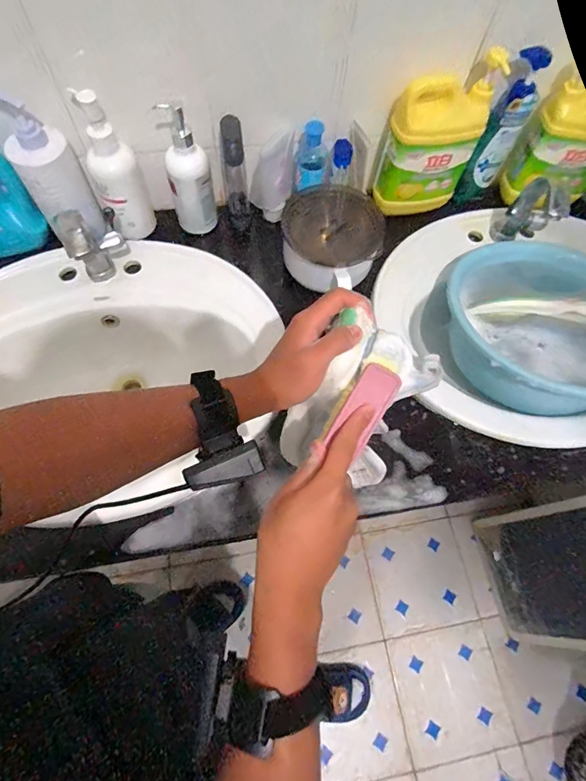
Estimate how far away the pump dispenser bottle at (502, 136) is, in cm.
68.7
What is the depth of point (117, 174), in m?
0.592
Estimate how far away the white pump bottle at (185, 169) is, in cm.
65.2
